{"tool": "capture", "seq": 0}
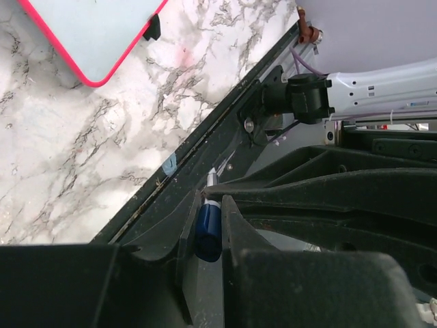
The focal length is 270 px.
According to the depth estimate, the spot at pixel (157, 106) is 38 cm from the camera.
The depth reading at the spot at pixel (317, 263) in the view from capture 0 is 3 cm.
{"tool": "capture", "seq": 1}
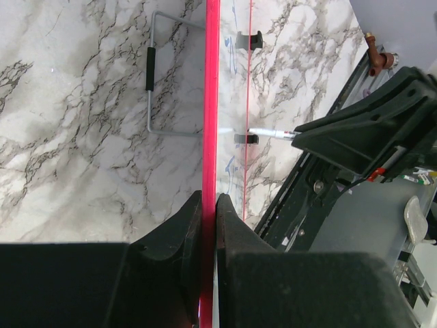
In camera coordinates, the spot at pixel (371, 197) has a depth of 67 cm.
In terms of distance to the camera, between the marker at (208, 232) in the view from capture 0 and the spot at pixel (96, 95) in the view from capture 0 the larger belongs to the spot at pixel (96, 95) in the view from capture 0.
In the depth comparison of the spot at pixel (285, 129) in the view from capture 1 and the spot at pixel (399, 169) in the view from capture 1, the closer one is the spot at pixel (399, 169) in the view from capture 1.
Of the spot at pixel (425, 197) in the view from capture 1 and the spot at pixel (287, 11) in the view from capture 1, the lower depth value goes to the spot at pixel (287, 11) in the view from capture 1.
